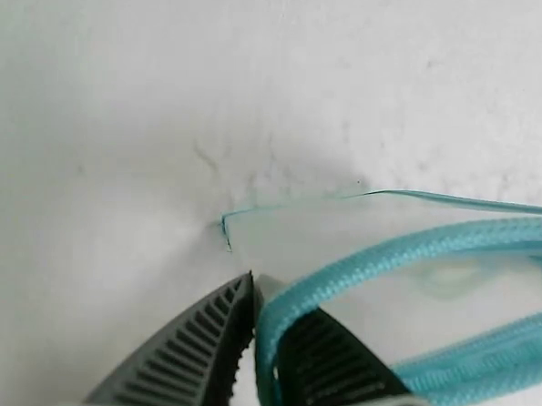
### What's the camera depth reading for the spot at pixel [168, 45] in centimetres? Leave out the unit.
32.5

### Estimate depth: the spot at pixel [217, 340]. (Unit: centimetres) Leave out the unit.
10.2

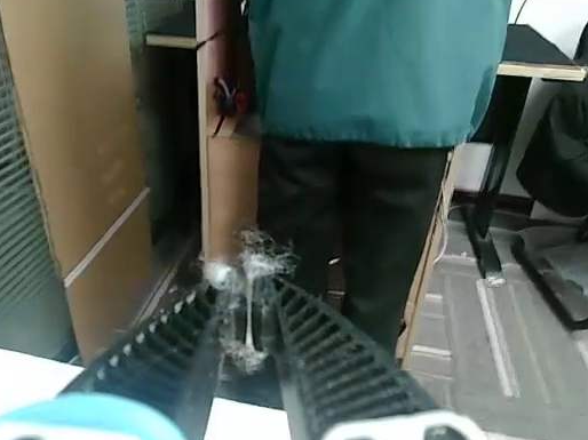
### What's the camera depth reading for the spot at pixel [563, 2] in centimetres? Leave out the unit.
156.8

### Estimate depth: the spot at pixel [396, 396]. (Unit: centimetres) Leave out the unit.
9.2

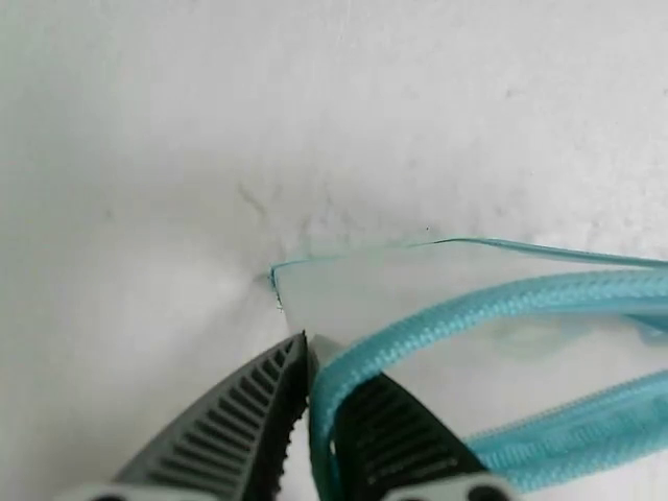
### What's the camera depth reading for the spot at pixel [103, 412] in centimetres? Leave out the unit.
27.9

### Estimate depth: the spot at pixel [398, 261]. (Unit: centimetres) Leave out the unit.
29.3

